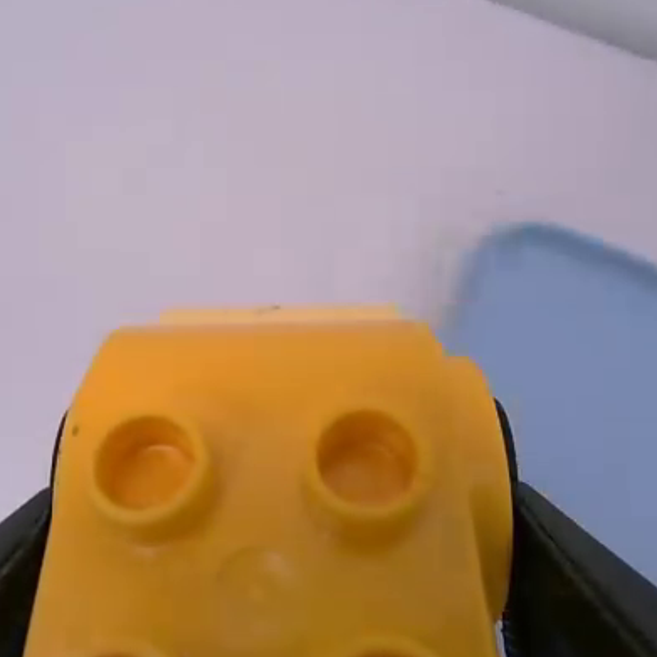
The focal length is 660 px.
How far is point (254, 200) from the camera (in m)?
0.281
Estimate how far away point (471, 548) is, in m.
0.069
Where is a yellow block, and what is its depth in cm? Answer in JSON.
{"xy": [283, 493], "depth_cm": 6.8}
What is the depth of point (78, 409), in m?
0.076
